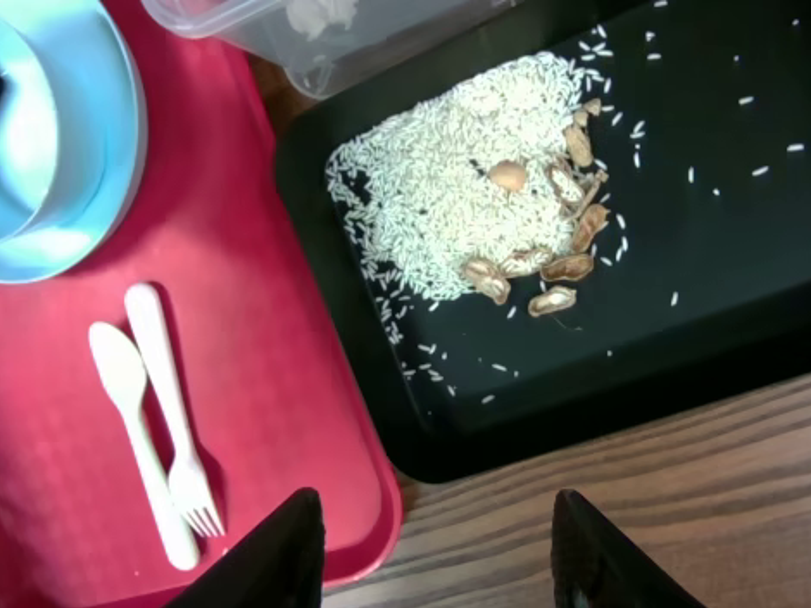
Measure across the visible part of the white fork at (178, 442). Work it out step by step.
Real size ≈ 15.8 cm
Edges: (135, 285), (204, 536)
Apparent size = √((204 - 135)² + (536 - 285)²) = 260 px
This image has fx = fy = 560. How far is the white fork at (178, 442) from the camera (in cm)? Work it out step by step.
Depth = focal length · real size / apparent size = 560 · 15.8 / 260 = 34.0 cm
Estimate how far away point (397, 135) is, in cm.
28.5
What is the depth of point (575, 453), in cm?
29.2
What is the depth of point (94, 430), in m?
0.350
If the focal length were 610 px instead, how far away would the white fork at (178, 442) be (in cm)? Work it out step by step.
Depth = focal length · real size / apparent size = 610 · 15.8 / 260 = 37.1 cm
